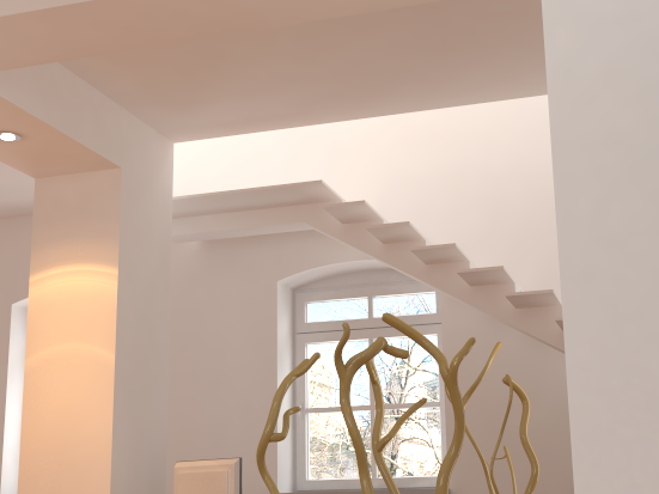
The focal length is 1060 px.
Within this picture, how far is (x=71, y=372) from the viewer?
6.52 m

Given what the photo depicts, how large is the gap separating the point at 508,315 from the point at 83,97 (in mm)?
3039

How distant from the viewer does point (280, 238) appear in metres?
8.40

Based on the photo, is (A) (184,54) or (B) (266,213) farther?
(B) (266,213)

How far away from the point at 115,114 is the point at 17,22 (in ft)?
6.48

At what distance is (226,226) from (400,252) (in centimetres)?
135

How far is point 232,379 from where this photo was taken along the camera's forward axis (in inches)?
325

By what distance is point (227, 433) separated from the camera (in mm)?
8167

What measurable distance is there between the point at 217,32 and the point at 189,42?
3.49ft

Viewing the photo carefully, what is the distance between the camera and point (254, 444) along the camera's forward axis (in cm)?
808

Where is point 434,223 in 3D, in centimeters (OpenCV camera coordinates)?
(80, -18, 801)

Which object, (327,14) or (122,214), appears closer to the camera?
(327,14)

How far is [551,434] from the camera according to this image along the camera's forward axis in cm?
738

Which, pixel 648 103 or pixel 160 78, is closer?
pixel 648 103

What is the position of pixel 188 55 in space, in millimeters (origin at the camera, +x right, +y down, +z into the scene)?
(-802, -1089, 6066)

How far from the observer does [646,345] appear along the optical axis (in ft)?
3.73

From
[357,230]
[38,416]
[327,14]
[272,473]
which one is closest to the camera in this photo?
[327,14]

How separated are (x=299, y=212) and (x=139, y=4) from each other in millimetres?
3211

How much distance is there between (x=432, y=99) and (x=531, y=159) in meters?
1.45

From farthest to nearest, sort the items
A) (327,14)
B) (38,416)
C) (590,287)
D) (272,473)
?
(272,473), (38,416), (327,14), (590,287)

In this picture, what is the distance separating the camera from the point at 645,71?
3.96 ft

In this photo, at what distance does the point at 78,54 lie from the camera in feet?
16.7

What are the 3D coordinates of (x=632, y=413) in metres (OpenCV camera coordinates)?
(0.32, 0.18, 1.13)
